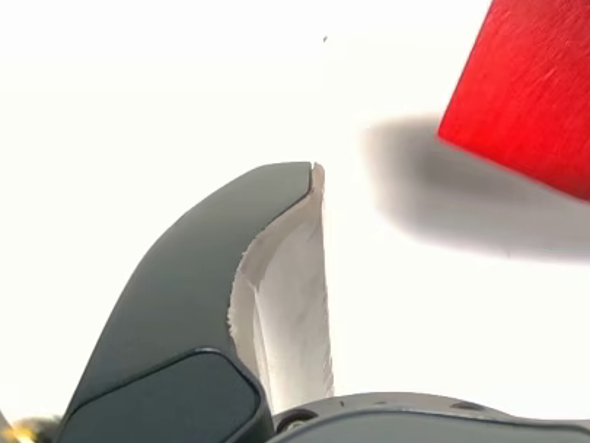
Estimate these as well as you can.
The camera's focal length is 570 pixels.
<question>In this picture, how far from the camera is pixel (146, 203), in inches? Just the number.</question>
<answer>9.9</answer>
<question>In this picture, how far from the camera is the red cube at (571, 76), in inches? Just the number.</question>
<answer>4.8</answer>
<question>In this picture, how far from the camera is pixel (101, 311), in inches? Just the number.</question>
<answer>12.0</answer>
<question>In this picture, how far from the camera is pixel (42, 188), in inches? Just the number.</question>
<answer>10.9</answer>
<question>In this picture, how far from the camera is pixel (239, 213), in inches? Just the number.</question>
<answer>3.9</answer>
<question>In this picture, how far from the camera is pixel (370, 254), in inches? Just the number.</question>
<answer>8.4</answer>
